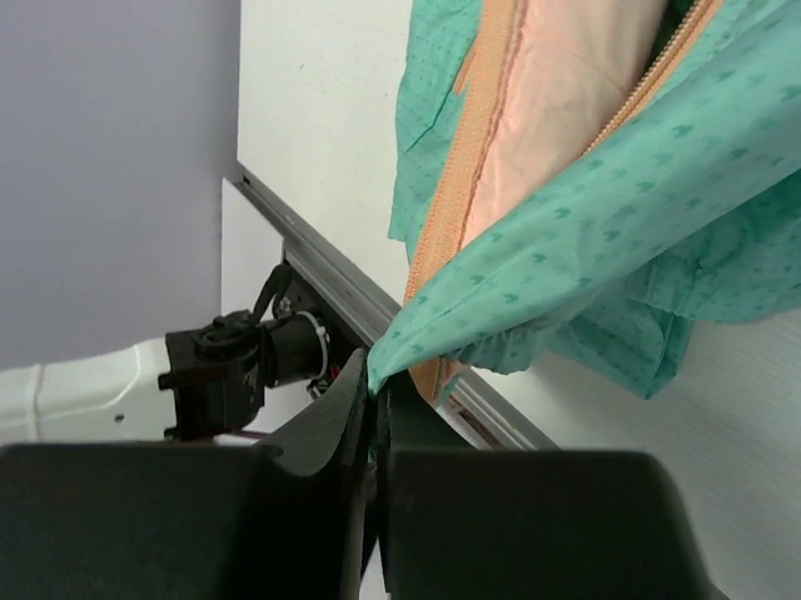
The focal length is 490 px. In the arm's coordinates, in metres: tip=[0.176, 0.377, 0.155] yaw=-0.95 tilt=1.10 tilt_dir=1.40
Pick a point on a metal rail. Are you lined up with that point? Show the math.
Metal rail: at (337, 294)
Going straight down, the gripper lands at: (612, 313)
Error right in the image ~ -0.277 m
Error up in the image ~ -0.033 m (measured parallel to the ground, though from here the point appears above the landing spot)
Image right, in the arm's axes = (cos(yaw), sin(yaw)) = (cos(-0.95), sin(-0.95)) = (0.582, -0.813)
Image up, in the arm's axes = (-sin(yaw), cos(yaw)) = (0.813, 0.582)
Move = error right * image right + error up * image up = -0.277 * (0.582, -0.813) + (-0.033) * (0.813, 0.582) = (-0.188, 0.206) m
New position = tip + move = (0.176, 0.377) + (-0.188, 0.206) = (-0.012, 0.583) m
Length of the move = sqrt((-0.188)**2 + 0.206**2) = 0.279 m
Lined up (within 0.02 m)? 0.279 >= 0.02, so no
